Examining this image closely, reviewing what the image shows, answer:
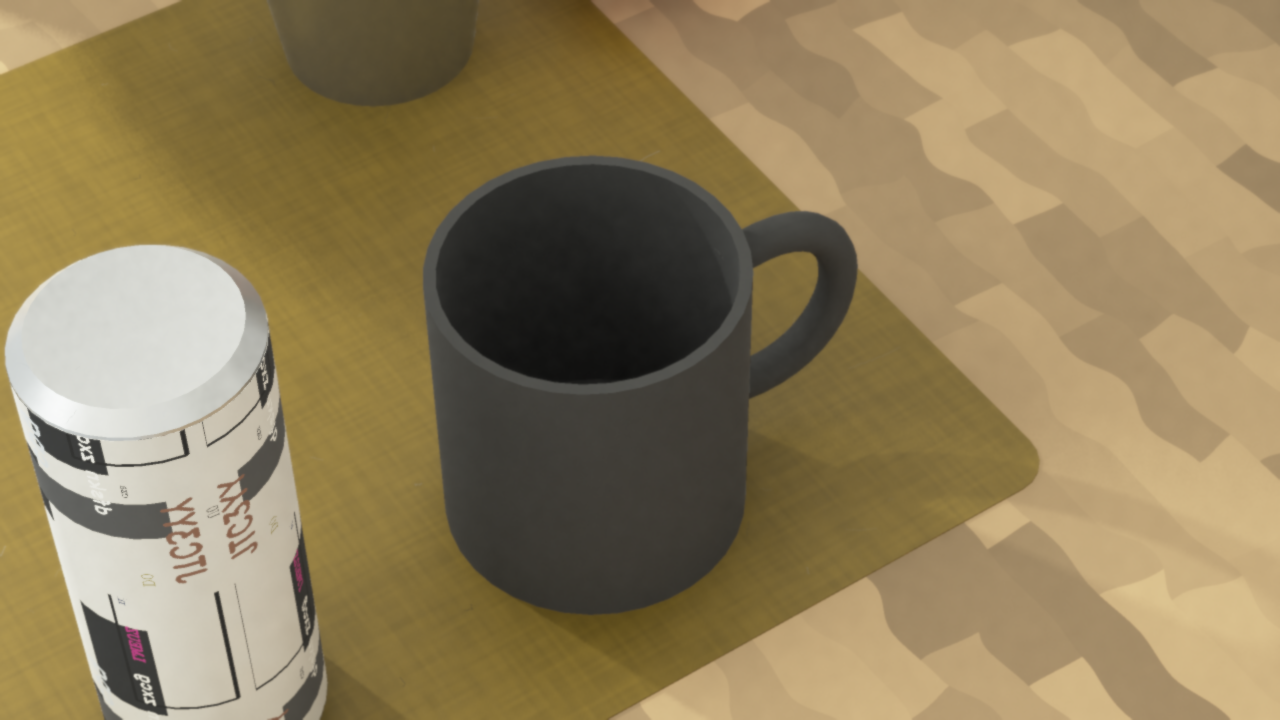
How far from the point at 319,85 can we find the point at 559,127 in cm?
7.2

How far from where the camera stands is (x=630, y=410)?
1.956ft

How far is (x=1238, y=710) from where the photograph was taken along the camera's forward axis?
0.63 metres

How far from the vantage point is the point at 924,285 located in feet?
2.38

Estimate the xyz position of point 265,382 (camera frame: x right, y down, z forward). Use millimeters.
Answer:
(-76, 5, 539)

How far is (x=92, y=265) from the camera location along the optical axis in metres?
0.55

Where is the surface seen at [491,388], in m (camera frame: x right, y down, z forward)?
(-0.034, 0.006, 0.599)

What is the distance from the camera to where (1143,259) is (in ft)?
2.40

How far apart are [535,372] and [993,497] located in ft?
0.40

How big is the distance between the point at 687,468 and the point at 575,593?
0.05 m

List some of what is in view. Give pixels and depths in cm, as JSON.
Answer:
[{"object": "can", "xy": [170, 486], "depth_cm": 53.3}]

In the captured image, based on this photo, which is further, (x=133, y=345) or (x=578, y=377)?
(x=578, y=377)

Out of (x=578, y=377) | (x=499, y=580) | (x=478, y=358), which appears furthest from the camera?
(x=578, y=377)

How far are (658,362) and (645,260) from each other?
37 mm

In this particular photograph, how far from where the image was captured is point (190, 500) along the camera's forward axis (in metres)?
0.54

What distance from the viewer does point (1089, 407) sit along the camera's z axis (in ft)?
2.28

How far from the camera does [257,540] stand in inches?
22.08

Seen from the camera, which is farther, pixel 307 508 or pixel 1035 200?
pixel 1035 200
